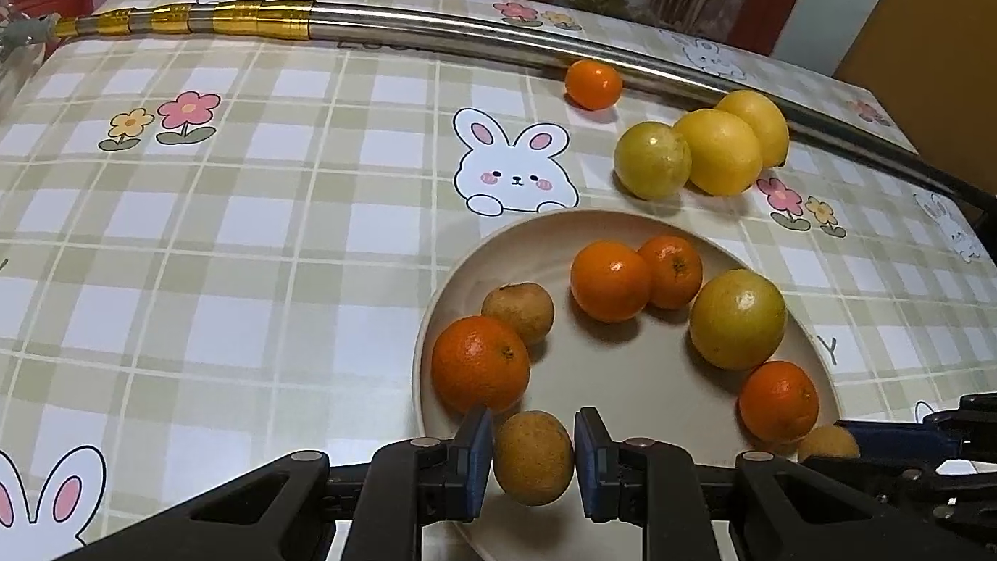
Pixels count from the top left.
camera to the long metal pole distance pls -> 0.364 m or so.
Distance of the yellow-green citrus from the lens? -> It's roughly 0.228 m from the lens.
Give your best guess for how wide the small tangerine is. -> 0.041 m
Could you figure out which of the beige plate and the small tangerine is farther away? -> Probably the small tangerine.
